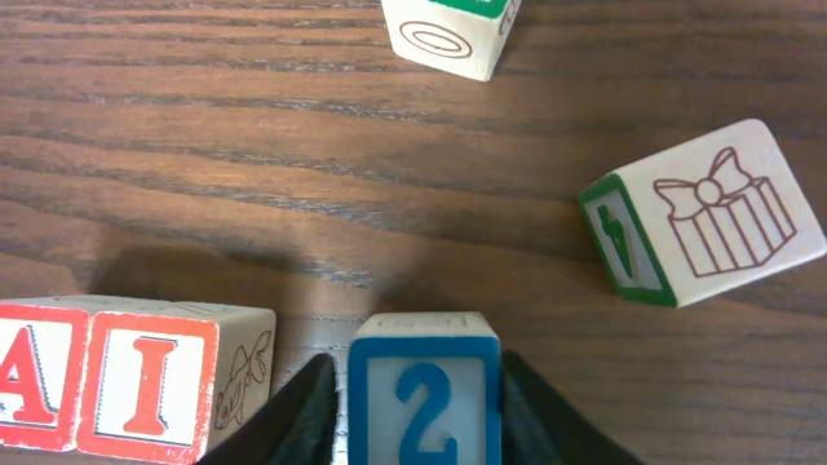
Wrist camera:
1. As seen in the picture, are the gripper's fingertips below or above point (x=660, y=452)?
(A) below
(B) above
(B) above
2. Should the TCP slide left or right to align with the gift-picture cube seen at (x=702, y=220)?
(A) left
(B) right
(B) right
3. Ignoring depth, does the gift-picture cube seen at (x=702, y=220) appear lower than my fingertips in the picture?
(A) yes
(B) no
(B) no
